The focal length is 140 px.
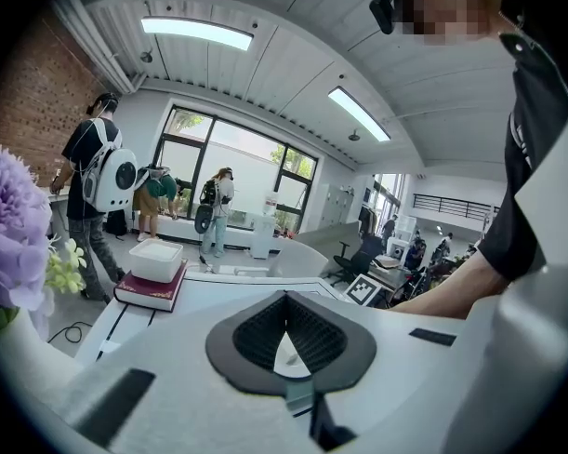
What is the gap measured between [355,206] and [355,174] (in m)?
0.977

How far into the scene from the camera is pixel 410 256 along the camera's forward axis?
141.63 inches

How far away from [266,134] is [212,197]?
1929 millimetres

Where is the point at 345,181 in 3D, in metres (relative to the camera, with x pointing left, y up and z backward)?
(-1.741, 1.276, -3.691)

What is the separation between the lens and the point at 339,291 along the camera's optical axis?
84.81 inches

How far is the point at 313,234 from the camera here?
2895mm

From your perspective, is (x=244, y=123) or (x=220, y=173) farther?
(x=244, y=123)

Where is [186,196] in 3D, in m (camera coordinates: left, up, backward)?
(1.943, 0.592, -2.440)

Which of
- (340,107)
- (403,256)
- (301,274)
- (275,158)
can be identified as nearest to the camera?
(301,274)

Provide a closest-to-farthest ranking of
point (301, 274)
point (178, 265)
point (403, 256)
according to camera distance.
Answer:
point (178, 265), point (301, 274), point (403, 256)

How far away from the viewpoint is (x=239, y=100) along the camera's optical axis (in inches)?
81.19

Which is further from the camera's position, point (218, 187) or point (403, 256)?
point (403, 256)

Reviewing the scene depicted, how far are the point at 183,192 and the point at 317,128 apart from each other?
10.068ft

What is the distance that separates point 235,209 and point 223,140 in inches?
59.31

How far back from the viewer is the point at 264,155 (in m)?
2.961

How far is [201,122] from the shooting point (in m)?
2.223

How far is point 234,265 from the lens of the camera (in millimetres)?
2228

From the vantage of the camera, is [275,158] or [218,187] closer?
[218,187]

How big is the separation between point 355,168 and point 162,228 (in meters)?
4.881

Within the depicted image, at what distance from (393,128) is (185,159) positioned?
3.902 m

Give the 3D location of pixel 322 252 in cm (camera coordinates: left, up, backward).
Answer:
(-78.6, -53.2, -283.1)

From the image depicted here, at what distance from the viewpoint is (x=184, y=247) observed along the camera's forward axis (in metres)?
2.212

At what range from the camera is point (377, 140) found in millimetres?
2265
